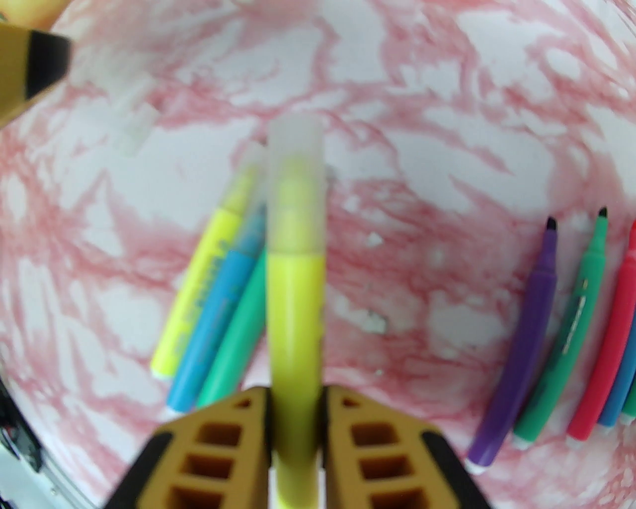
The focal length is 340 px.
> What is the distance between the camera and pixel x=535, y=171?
approx. 12.6 cm
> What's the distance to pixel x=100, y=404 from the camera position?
approx. 18.0 cm
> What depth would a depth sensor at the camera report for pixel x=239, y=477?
approx. 5.0 cm
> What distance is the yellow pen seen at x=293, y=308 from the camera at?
approx. 7.9 cm
